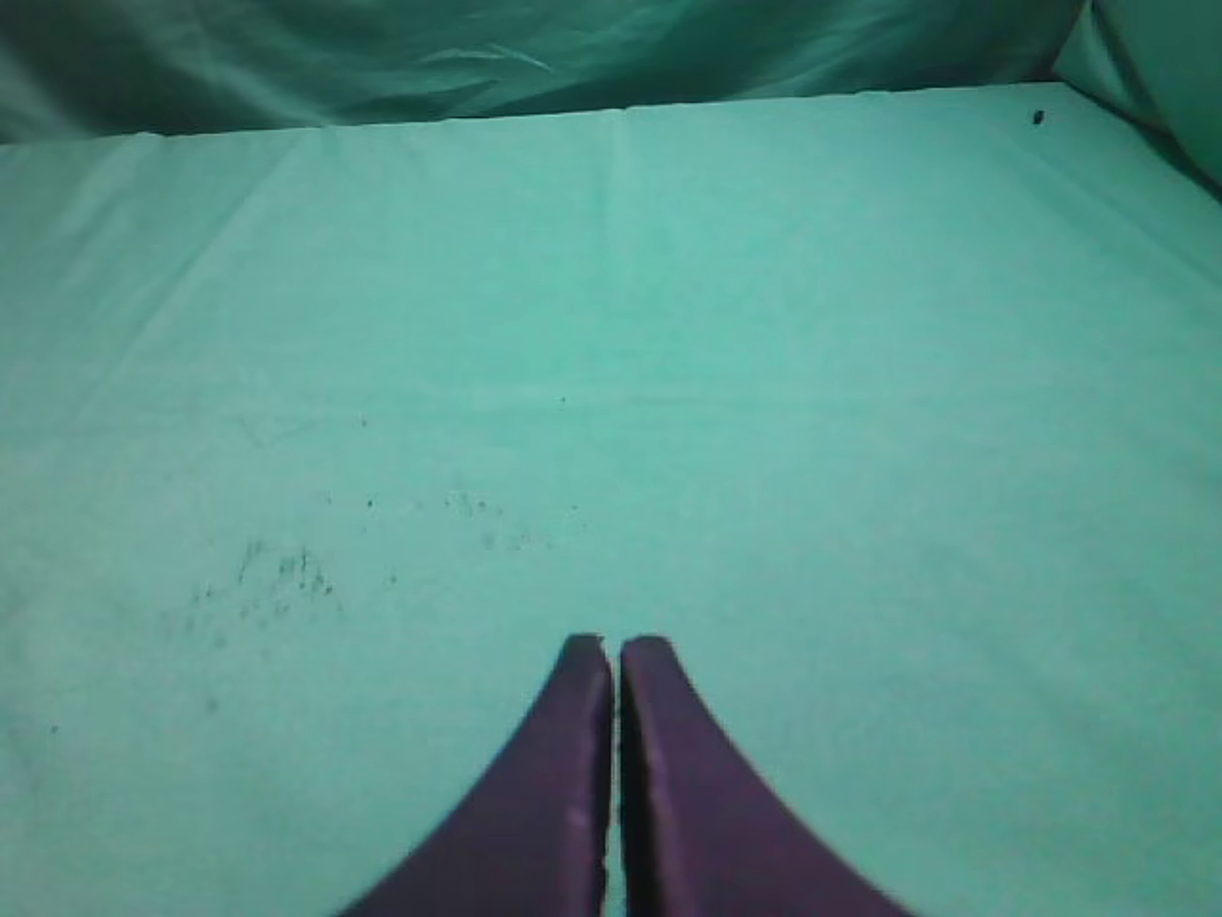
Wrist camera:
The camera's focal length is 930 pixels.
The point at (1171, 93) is 2.9 centimetres above the table.
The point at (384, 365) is 0.0 centimetres above the table.
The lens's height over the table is 23.6 centimetres.
